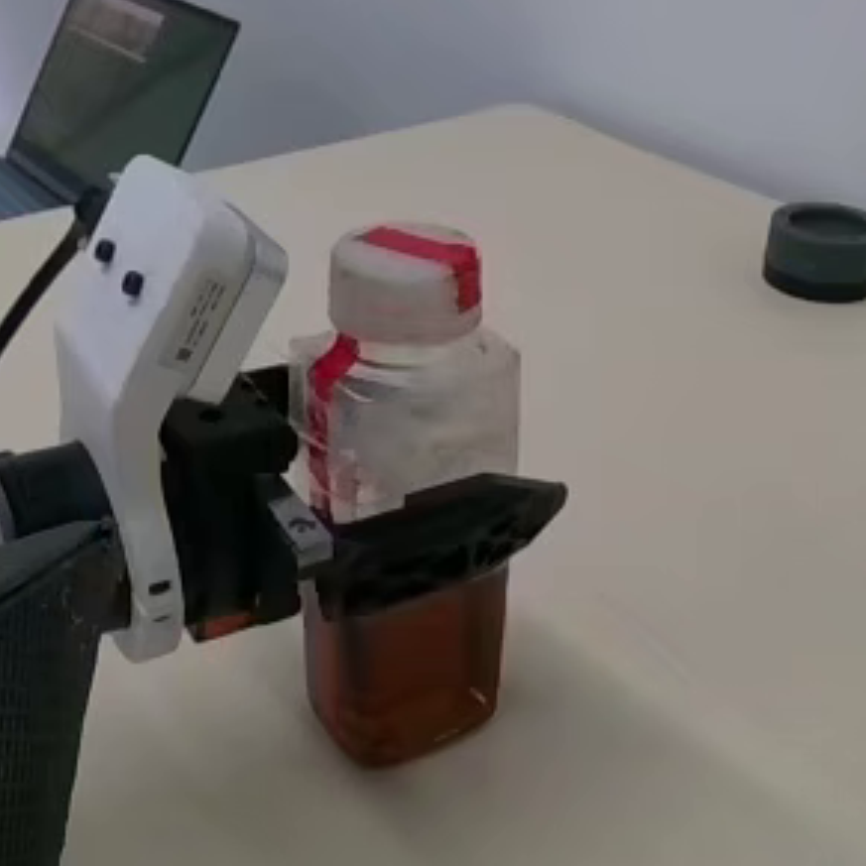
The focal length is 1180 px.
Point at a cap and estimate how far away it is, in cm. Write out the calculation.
Position in the image: (406, 284)
Endpoints: (331, 284), (480, 284)
Size in pixels = 480 − 331 = 149 px
True size ≈ 3.7 cm
Distance from the camera = focal length × true size / size in pixels = 1180 × 3.7 / 149 = 29.3 cm
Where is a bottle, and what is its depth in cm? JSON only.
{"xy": [406, 391], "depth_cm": 28.9}
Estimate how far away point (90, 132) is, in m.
1.103
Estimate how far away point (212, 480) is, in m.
0.264
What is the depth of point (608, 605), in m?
0.418
